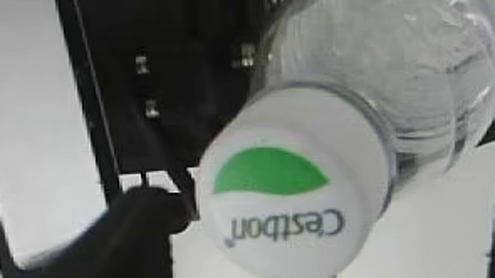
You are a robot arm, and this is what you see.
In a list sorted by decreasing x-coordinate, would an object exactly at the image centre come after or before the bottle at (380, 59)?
after
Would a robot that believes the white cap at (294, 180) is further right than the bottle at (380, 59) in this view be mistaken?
yes
